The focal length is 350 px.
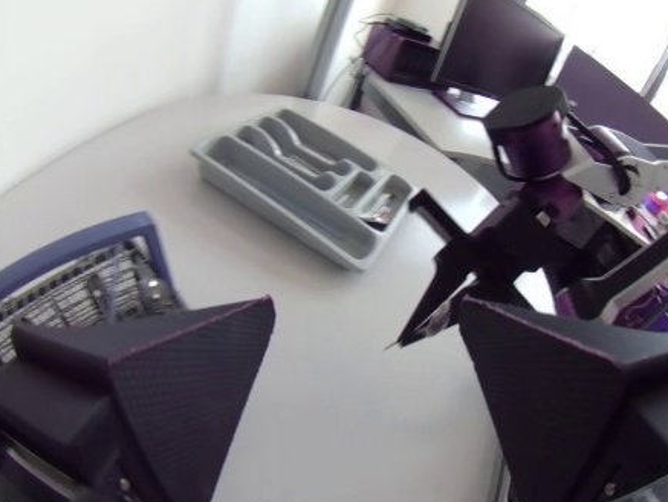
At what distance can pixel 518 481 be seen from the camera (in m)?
0.064

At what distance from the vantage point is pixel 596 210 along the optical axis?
1.084m

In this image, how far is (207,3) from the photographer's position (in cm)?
63.4

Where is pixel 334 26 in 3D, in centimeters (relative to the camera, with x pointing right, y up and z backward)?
(-1.2, 59.5, -78.8)

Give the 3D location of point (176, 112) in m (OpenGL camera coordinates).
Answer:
(-0.378, 0.314, -0.710)

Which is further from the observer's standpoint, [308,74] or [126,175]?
[308,74]

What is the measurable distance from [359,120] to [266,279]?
2.020 feet

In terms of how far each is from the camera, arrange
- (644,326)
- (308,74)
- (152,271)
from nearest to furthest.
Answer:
(152,271) → (308,74) → (644,326)

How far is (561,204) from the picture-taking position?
0.229m

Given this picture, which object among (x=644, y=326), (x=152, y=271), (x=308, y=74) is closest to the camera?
(x=152, y=271)

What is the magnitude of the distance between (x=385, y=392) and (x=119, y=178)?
547mm

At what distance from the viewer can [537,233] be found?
0.192 meters

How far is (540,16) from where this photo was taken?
98.7cm

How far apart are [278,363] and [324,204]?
27.3cm

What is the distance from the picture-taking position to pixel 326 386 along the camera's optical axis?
39.4 centimetres

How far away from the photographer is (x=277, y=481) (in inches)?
11.83

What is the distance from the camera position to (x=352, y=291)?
50.5 centimetres

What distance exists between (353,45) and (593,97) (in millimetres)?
1196

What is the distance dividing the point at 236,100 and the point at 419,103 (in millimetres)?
710

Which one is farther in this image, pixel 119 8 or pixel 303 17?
pixel 303 17

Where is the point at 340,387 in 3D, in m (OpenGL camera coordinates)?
(0.005, -0.166, -0.396)

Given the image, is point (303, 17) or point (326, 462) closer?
point (326, 462)

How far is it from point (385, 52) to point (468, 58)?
32.7cm
